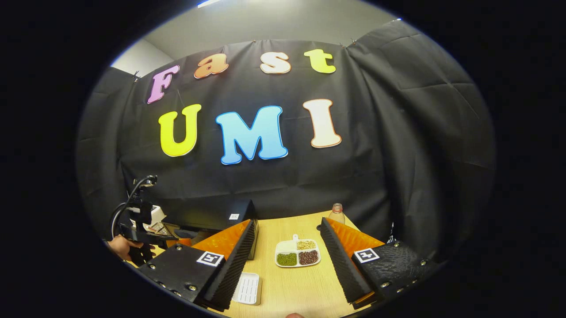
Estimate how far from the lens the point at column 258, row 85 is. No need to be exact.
64 cm.

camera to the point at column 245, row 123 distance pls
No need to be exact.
65 cm.

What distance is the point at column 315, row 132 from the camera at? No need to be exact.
66 cm.

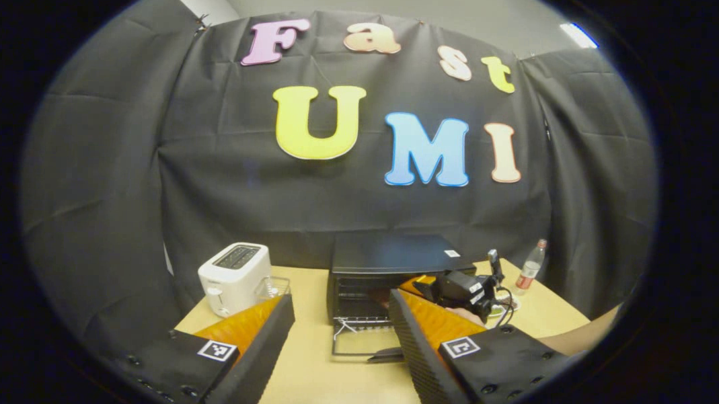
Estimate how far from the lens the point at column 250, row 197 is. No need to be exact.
70 cm.

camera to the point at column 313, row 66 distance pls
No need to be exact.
67 cm.

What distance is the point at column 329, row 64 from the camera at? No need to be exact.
68 cm.

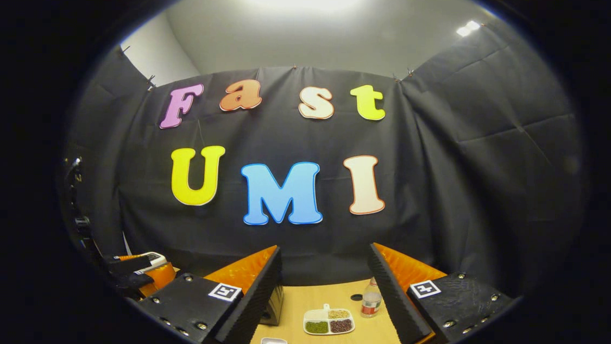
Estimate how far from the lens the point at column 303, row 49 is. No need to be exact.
157 cm.

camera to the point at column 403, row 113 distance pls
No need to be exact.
82 cm.

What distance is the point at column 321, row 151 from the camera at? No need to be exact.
76 cm.

